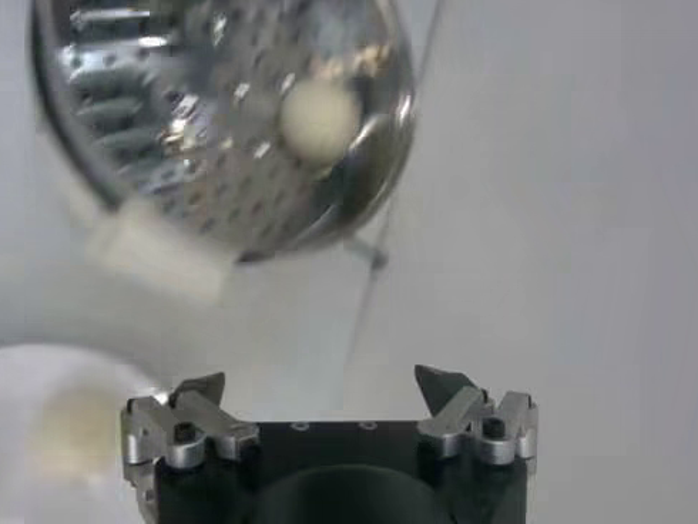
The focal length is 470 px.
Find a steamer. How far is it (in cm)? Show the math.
Location: (155, 157)
Edges: (51, 131), (413, 131)
Size in pixels = 413 - 51 = 362 px
Real size: about 28.3 cm
Distance = focal length * real size / size in pixels = 470 * 28.3 / 362 = 36.7 cm
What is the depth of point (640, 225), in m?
0.407
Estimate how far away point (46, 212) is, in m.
0.451
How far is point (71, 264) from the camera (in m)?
0.460
